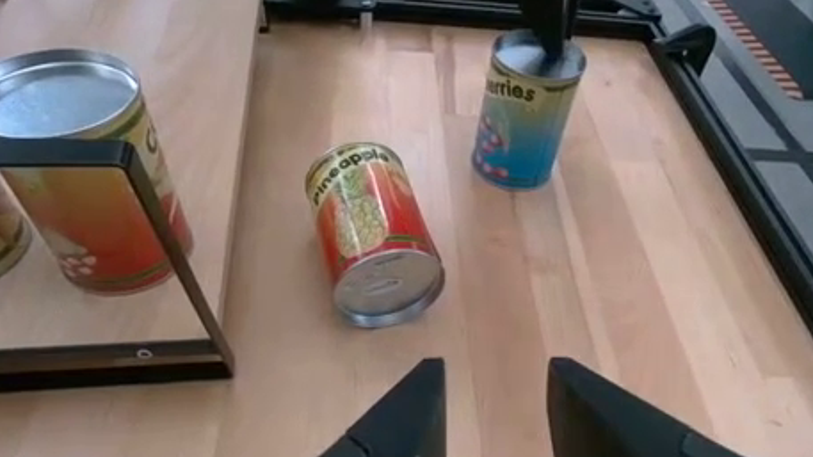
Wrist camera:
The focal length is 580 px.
The length of the silver-topped can at pixel (532, 80) is what in metres? Leave out the unit. 0.104
I'm wondering whether the silver-topped can at pixel (532, 80) is less wide than 0.09 m. Yep
Give me the range from the camera to the silver-topped can at pixel (532, 80). (in metres) Leave out the unit. 0.384
